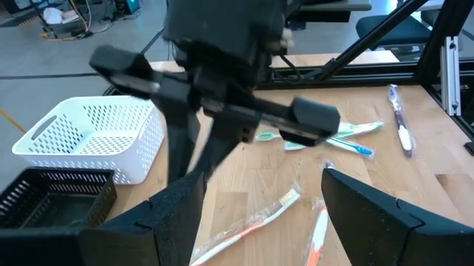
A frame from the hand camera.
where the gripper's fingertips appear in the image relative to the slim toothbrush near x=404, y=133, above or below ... below
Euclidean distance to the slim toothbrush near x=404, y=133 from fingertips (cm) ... 41.0
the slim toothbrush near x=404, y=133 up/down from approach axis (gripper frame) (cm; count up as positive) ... -8.2
